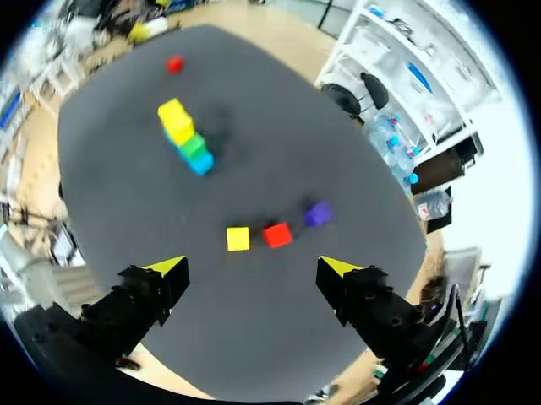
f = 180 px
> Work out how far the point at (395, 270) is from the camera's viewpoint. Reply in plain English.
I'd estimate 31.2 cm.
> From this vantage point, how far off is the purple cube seen at (318, 214)? Reply in plain English.
It's about 27.5 cm away.
> Which is closest to the camera between the point at (232, 321) and the point at (232, 87)? Reply in plain English.
The closer one is the point at (232, 321).
> Please tell me the depth of the point at (320, 100) as seen from the camera. Reply in plain English.
The camera is 38.7 cm from the point at (320, 100).
